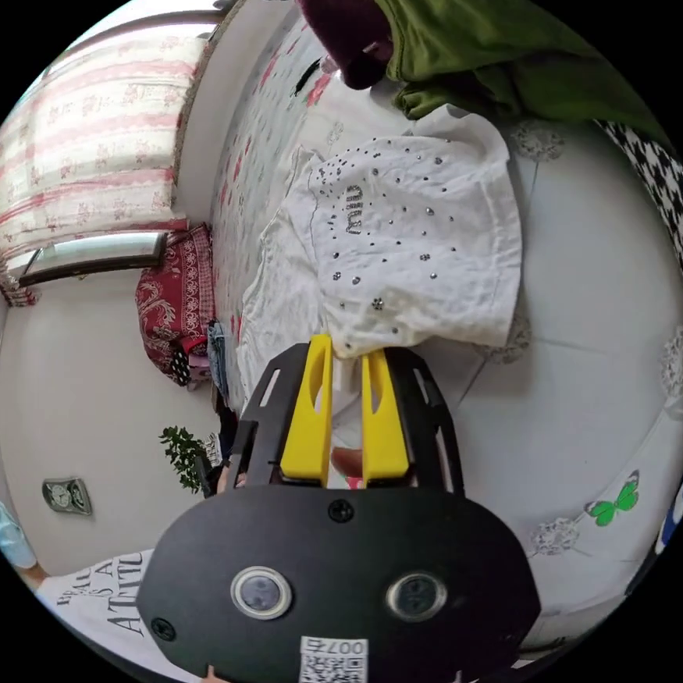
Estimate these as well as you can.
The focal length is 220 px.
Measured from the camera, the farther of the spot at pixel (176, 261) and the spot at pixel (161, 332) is the spot at pixel (176, 261).
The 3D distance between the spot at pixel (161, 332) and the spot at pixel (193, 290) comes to 0.45m.
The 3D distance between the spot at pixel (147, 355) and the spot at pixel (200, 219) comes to 1.49m.
